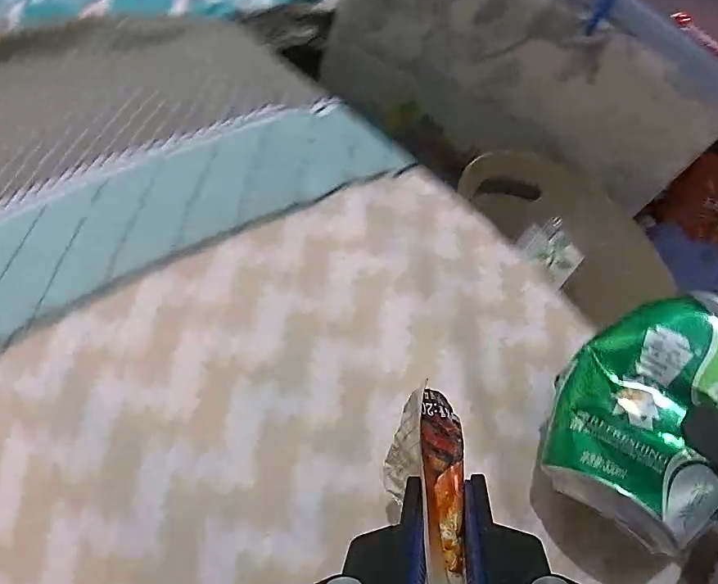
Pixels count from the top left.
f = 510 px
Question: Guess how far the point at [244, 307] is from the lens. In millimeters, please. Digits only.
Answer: 212

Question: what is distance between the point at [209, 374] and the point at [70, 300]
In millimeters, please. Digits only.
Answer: 73

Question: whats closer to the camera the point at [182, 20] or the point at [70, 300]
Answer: point at [70, 300]

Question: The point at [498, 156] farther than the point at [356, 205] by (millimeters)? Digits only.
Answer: 131

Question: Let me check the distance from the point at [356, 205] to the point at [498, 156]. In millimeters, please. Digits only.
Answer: 188

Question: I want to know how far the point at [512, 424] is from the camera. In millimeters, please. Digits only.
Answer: 212

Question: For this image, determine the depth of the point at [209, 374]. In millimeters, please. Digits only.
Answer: 186

